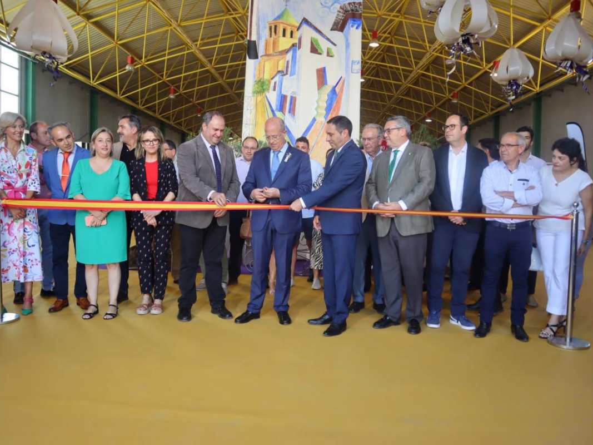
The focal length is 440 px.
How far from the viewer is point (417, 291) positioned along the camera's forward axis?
11.1 ft

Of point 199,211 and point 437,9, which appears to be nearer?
point 199,211

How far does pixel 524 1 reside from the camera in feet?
35.3

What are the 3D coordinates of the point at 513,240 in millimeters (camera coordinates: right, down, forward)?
(1606, 134, 3209)

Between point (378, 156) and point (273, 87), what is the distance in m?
3.90

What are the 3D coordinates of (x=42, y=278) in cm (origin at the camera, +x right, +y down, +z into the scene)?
(-218, 48, 378)

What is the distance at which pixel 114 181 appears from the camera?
3.55 meters

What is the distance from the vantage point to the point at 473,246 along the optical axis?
3.41 m

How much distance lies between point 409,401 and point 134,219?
8.70ft

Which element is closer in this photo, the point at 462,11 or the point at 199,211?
the point at 199,211

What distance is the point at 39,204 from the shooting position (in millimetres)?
3219

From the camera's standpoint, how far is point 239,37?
52.4 feet

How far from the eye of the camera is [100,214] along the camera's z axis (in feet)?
11.3

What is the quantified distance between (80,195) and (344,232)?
6.89ft

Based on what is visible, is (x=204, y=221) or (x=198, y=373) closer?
(x=198, y=373)

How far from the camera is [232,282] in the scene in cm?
509

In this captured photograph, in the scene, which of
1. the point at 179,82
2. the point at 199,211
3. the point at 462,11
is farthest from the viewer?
the point at 179,82

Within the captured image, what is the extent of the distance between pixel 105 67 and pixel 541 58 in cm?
1451

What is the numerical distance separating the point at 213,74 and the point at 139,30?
5.23 metres

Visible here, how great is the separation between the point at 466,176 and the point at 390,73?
687 inches

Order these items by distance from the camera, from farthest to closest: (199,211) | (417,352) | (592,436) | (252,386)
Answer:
(199,211)
(417,352)
(252,386)
(592,436)

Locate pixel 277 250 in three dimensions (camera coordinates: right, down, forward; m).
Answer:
(-0.16, 0.22, 3.51)

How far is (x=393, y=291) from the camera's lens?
3.47 meters
